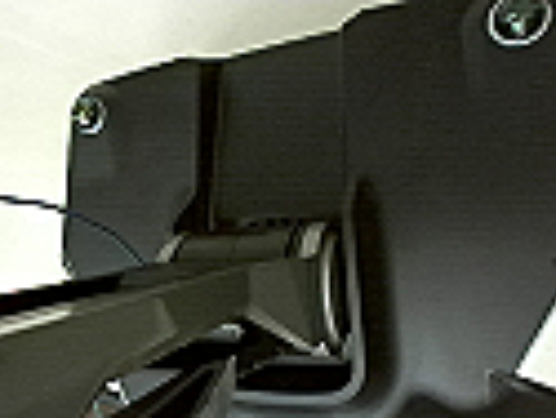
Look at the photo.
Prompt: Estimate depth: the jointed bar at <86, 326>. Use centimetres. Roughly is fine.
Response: Approximately 17 cm.

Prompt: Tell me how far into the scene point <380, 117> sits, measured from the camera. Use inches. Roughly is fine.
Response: Approximately 16 in.

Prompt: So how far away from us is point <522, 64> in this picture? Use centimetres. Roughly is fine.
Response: Approximately 36 cm.

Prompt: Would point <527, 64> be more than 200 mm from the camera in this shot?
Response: Yes.

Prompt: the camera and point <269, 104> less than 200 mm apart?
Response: No.

